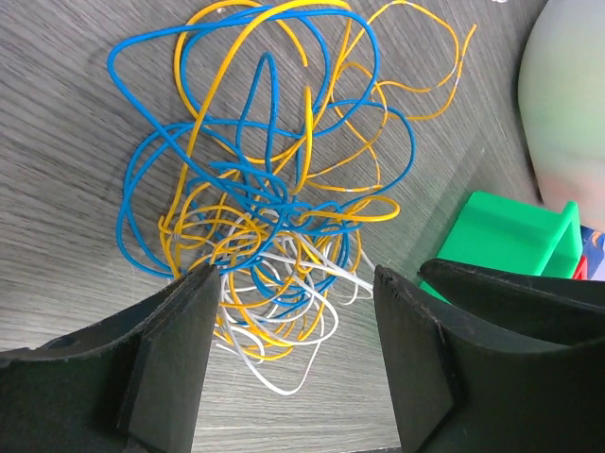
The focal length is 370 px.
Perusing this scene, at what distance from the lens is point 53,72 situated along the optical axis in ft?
0.387

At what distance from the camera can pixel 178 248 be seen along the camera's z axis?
0.161 meters

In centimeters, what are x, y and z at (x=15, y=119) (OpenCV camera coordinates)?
(-9.1, -3.5, 11.6)

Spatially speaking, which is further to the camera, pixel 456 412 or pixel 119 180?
pixel 119 180

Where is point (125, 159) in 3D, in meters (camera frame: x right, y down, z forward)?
(-0.068, -0.027, 0.141)

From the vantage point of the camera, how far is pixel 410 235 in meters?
0.292

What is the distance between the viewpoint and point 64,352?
0.063m

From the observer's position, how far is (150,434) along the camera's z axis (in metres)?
0.083

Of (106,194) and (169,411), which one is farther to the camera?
(106,194)

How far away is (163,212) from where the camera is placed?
157mm

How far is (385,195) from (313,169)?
0.231 feet

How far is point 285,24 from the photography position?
16.4 centimetres

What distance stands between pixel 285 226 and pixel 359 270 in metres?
0.109

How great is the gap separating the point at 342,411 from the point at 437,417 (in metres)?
0.263

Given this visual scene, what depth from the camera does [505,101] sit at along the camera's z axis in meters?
0.316

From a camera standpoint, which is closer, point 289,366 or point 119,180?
point 119,180

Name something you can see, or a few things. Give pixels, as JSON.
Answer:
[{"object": "cables", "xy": [269, 202]}]

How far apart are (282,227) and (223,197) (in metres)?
0.031
